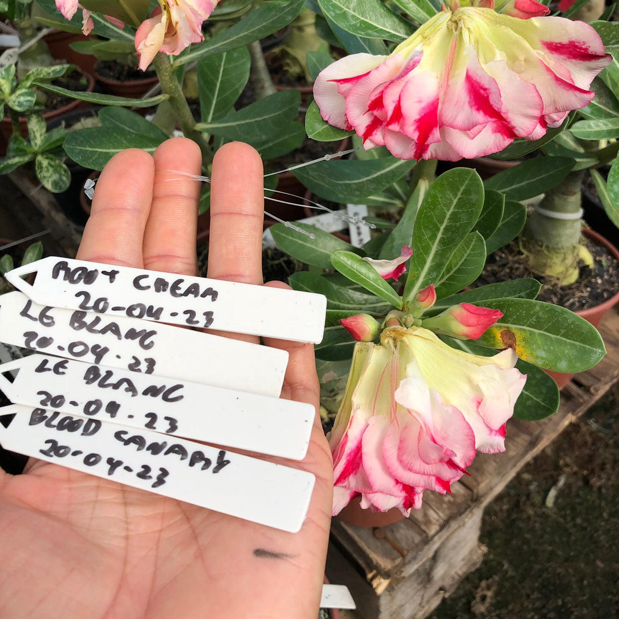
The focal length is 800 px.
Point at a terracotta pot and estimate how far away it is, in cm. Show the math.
Pixel: (368, 516)
Edges: (338, 513), (403, 519)
Size in the image = √((403 - 338)² + (519 - 513)²) = 65 px
Physical size ≈ 3.0 cm
Distance = focal length · physical size / size in the image = 800 · 3.0 / 65 = 36.9 cm
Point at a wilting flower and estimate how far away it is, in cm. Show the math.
Pixel: (465, 81)
Edges: (321, 111), (608, 57)
Size in the image = √((608 - 321)² + (111 - 57)²) = 292 px
Physical size ≈ 9.4 cm
Distance = focal length · physical size / size in the image = 800 · 9.4 / 292 = 25.8 cm
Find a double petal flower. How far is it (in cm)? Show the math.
Pixel: (417, 417)
Edges: (334, 488), (509, 349)
Size in the image = √((509 - 334)² + (488 - 349)²) = 223 px
Physical size ≈ 7.4 cm
Distance = focal length · physical size / size in the image = 800 · 7.4 / 223 = 26.5 cm
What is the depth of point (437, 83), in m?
0.26
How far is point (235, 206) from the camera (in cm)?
32.4
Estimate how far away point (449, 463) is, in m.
0.26
